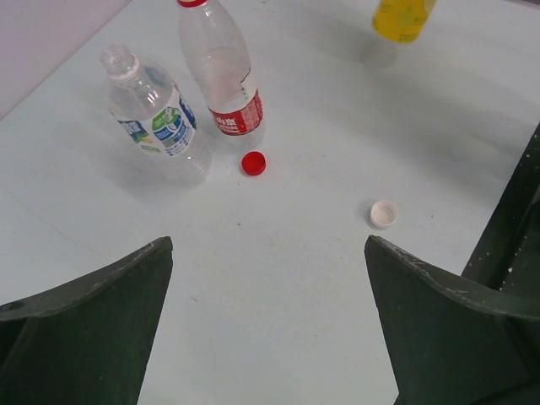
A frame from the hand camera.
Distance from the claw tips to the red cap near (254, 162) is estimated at 302 millimetres.
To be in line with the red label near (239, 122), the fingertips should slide 38 millimetres to the left.
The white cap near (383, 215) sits 396 millimetres from the camera.
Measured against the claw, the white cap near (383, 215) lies right.
